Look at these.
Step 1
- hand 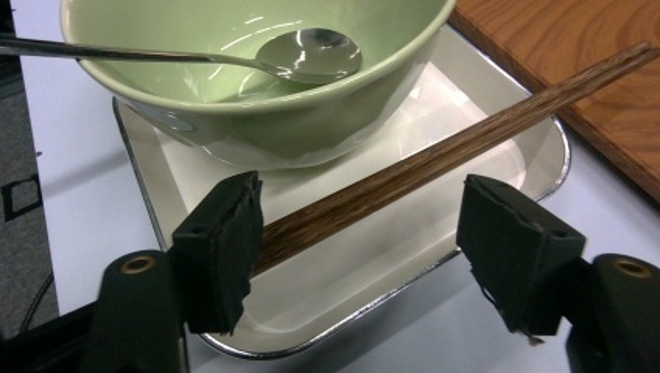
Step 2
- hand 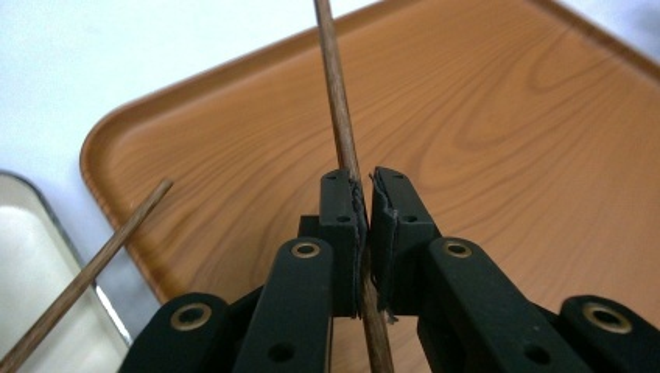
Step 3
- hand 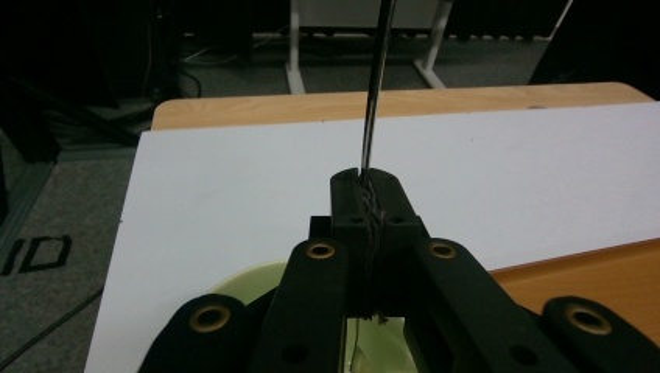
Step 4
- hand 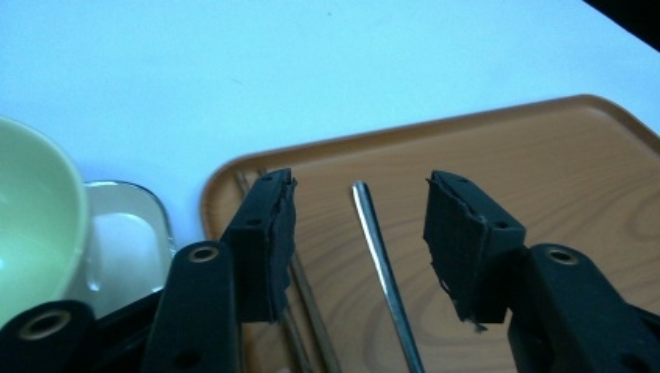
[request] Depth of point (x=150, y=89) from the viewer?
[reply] 9.2 inches or so.
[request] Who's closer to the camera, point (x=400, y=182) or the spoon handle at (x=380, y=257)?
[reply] Closer: the spoon handle at (x=380, y=257)
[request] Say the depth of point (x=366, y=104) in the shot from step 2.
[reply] 8.3 inches.
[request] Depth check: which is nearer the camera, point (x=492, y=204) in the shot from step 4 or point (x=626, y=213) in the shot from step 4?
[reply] That would be point (x=492, y=204) in the shot from step 4.
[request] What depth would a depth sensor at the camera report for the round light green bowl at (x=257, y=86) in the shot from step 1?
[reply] Approximately 6.1 inches.
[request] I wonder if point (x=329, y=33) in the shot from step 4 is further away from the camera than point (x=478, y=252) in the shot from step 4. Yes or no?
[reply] Yes.
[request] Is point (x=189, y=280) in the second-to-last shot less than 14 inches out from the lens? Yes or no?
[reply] Yes.
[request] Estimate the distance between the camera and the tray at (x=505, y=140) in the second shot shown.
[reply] Close to 8.4 inches.
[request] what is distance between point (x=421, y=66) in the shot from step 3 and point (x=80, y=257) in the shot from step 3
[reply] 69.3 inches
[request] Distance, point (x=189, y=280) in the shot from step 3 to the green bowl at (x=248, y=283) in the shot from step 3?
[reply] Close to 3.5 inches.
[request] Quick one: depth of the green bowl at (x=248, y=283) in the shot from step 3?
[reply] Roughly 7.1 inches.
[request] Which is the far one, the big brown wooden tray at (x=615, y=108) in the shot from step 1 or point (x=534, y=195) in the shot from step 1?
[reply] I think the big brown wooden tray at (x=615, y=108) in the shot from step 1.
